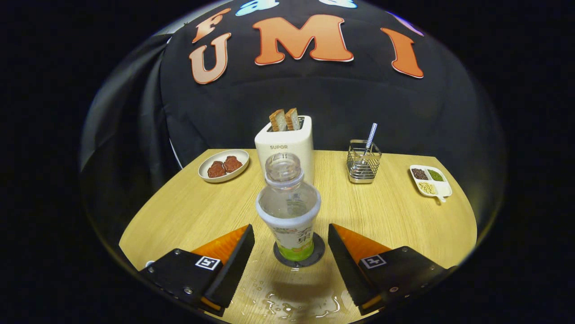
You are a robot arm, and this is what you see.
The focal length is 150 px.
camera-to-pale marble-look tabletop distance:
No pale marble-look tabletop in view
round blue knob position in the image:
No round blue knob visible
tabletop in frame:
Yep
